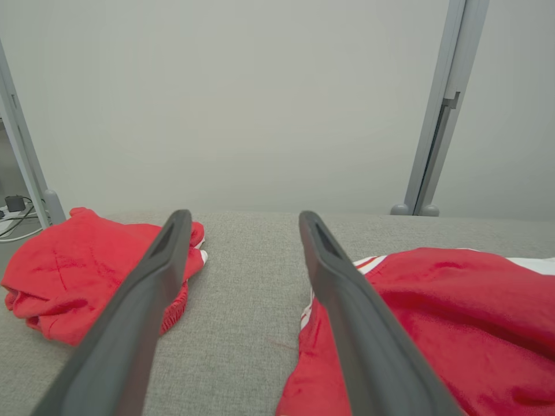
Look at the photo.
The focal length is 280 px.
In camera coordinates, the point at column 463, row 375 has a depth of 18.1 centimeters.
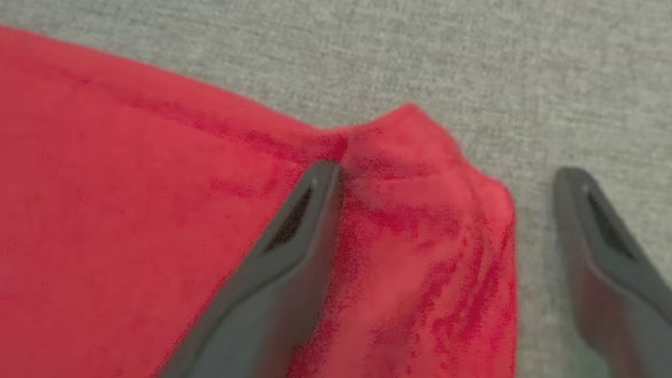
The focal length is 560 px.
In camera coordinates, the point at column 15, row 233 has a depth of 10.3 centimeters.
